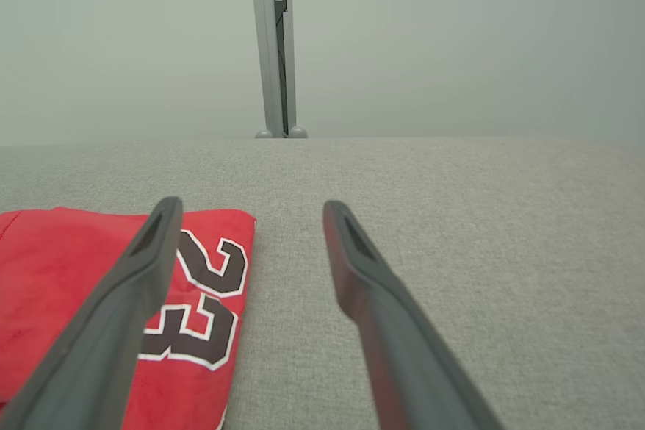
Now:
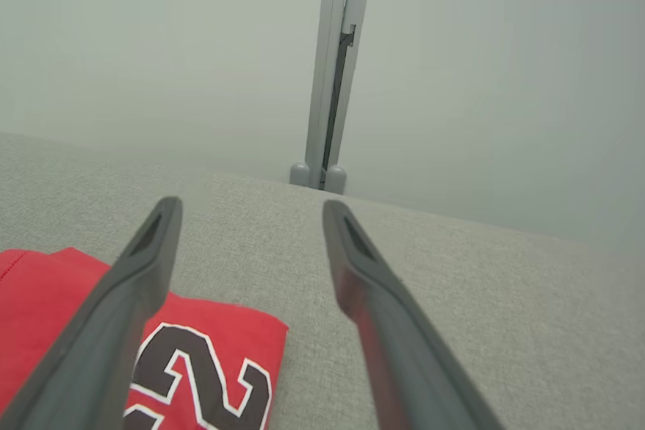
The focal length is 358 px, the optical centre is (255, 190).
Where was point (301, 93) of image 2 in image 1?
[250, 63]
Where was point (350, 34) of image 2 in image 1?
[283, 1]
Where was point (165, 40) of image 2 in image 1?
[115, 37]
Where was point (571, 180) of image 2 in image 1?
[503, 95]
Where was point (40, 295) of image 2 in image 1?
[40, 234]
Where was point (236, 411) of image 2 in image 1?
[219, 271]
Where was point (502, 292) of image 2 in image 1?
[436, 173]
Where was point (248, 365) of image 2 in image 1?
[224, 241]
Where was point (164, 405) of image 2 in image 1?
hidden
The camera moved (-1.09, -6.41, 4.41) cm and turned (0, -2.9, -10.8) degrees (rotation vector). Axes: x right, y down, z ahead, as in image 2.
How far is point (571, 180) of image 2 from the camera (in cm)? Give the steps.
Match in image 1: (503, 95)
Lens distortion: too large to triangulate
Depth by eye ~ 54.8 cm
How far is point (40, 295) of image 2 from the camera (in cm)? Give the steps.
Match in image 1: (40, 234)
Lens distortion: small
Corrected for the turn = (40, 234) rotated by (0, 2.9, 10.8) degrees = (60, 195)
Disparity in y = 195 - 295 = -100 px
Pixels from centre = 195 - 190 = 5 px
Depth = (focal length * move down - pixels from centre * move ahead) / disparity = (358 * (-6.41) - 5 * 4.41) / (-100) = (-2294.78 - 22.05) / (-100) = -2316.83 / (-100) = 23.2 cm
